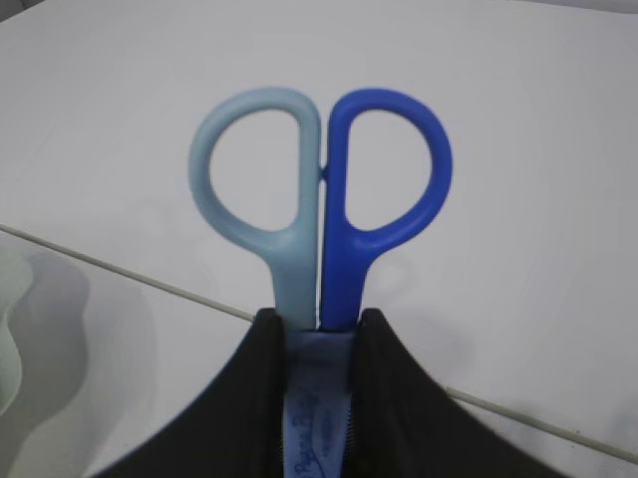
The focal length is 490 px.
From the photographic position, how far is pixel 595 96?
0.468 meters

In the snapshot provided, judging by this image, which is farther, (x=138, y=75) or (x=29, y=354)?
(x=138, y=75)

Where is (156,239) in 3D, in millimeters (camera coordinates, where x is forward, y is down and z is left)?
(361, 15, 121)

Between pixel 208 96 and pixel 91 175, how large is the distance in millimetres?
147

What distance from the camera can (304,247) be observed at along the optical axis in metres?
0.105

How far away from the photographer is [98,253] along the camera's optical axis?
355 millimetres

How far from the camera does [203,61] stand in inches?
22.07

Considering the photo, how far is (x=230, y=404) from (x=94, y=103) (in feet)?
1.653

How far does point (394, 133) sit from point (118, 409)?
306 millimetres

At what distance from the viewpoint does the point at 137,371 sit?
0.285m

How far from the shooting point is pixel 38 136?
1.530ft

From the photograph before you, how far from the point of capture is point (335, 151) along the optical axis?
0.099m

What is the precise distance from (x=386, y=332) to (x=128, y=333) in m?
0.245

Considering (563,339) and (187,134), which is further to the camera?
(187,134)

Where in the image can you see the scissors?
(319, 190)

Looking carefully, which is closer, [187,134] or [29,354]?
[29,354]

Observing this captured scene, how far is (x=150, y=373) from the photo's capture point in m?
0.284

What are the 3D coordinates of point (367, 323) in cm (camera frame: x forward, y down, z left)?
(10.8, 2.3, -1.0)
